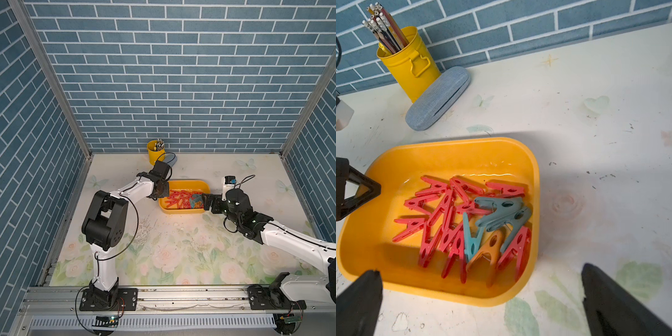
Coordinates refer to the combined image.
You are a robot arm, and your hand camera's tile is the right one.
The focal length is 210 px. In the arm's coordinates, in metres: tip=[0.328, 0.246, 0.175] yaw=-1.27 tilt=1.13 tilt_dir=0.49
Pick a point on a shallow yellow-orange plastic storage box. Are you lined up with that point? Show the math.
Shallow yellow-orange plastic storage box: pixel (449, 143)
Going straight down, the gripper lands at: (532, 302)
Error right in the picture ≈ -0.080 m
Error up in the picture ≈ 0.172 m
Picture right, in the arm's axes = (cos(yaw), sin(yaw)) = (cos(-1.27), sin(-1.27)) = (0.296, -0.955)
Picture up, in the arm's axes = (-sin(yaw), cos(yaw)) = (0.955, 0.296)
Move = error right · picture right + error up · picture up = -0.080 · (0.296, -0.955) + 0.172 · (0.955, 0.296) = (0.141, 0.127) m
Target = tip + move = (0.328, 0.246) + (0.141, 0.127) = (0.469, 0.373) m
Length of the move = √(0.141² + 0.127²) = 0.190 m
Lined up (within 0.02 m)? 0.190 ≥ 0.02, so no
